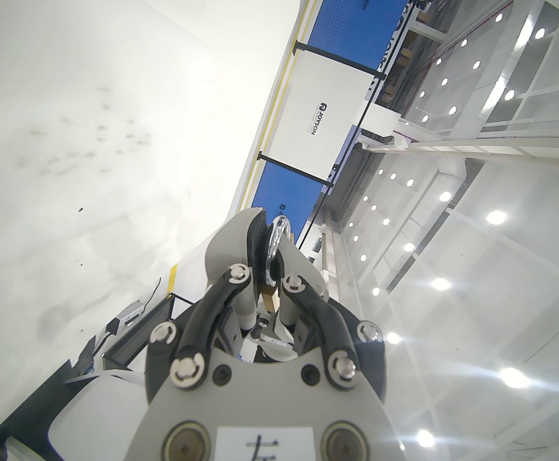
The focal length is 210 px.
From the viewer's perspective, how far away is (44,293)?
0.615ft

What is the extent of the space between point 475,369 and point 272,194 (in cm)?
443.2

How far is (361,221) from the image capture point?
7311 millimetres

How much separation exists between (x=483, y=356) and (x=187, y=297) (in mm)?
4760

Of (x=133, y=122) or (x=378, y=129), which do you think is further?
(x=378, y=129)

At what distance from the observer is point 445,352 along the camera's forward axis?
12.013ft

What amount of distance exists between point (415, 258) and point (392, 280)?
0.823 m

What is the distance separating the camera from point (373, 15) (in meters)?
2.150

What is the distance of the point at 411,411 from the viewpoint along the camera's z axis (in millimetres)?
3767

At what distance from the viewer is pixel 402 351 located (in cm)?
441.9

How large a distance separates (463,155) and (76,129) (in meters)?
6.159

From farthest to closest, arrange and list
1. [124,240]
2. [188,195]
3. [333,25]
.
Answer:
[333,25], [188,195], [124,240]

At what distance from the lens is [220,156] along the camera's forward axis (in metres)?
0.424

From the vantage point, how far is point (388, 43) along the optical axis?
7.321 ft

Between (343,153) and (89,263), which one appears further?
(343,153)

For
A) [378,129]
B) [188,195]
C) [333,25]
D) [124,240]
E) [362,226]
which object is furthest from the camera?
[362,226]

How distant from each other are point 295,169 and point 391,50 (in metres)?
1.809

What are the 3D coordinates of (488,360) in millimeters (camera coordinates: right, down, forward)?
(3484, 2079, 3018)

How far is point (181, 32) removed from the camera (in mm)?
196

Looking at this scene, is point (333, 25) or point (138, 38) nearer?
point (138, 38)

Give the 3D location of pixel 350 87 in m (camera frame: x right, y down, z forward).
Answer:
(0.961, -1.767, 2.510)

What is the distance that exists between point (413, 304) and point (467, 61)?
5.789 metres

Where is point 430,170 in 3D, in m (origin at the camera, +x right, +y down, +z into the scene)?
(4.179, -1.585, 5.336)
